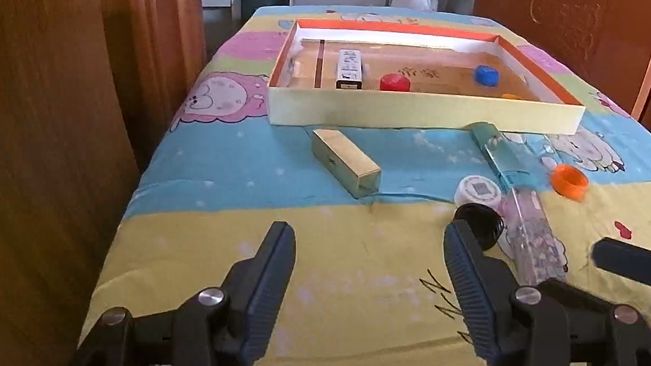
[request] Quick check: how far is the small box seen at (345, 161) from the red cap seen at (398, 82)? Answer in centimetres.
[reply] 14.4 centimetres
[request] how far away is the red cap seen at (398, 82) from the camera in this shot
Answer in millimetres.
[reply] 337 millimetres
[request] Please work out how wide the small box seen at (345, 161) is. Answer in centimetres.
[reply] 2.5 centimetres
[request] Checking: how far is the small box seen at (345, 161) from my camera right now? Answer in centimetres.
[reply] 21.8 centimetres
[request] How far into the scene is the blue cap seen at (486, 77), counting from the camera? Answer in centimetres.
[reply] 37.9 centimetres
